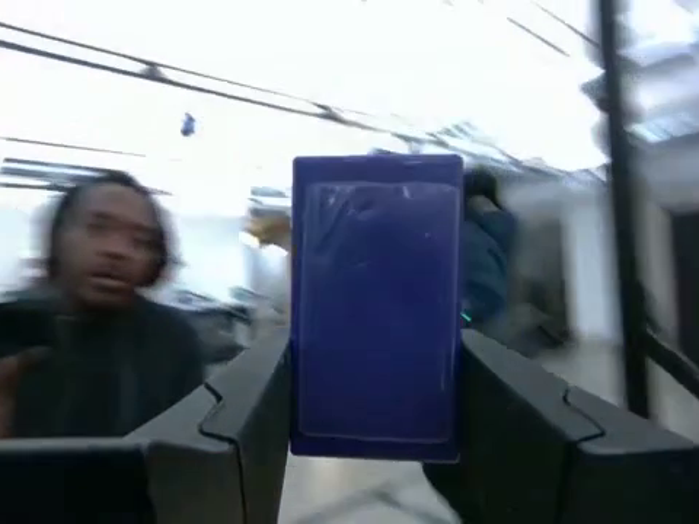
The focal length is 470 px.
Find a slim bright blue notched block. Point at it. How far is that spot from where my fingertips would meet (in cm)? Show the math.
Where the fingertips would meet: at (367, 345), depth ≈ 10.9 cm
Slim bright blue notched block: at (376, 205), depth ≈ 9.4 cm
Ahead = object depth − fingertip depth = 9.4 − 10.9 = -1.5 cm
Right of the fingertips ≈ 0.0 cm
Down from the fingertips ≈ -3.0 cm
Straight-line distance = √(ahead² + right² + down²) = √((-1.5)² + 0.0² + (-3.0)²) = 3.4 cm
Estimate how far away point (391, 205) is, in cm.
9.3
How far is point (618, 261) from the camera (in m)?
0.626
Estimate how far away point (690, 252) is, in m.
3.228
